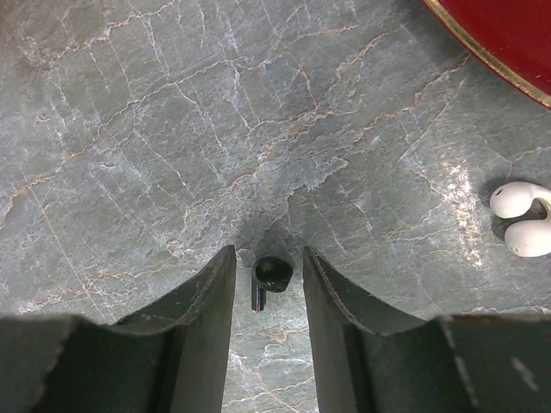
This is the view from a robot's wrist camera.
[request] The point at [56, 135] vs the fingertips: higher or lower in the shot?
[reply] higher
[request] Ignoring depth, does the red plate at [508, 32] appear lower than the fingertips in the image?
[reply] no
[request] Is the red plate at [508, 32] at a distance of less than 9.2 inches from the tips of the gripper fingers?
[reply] yes
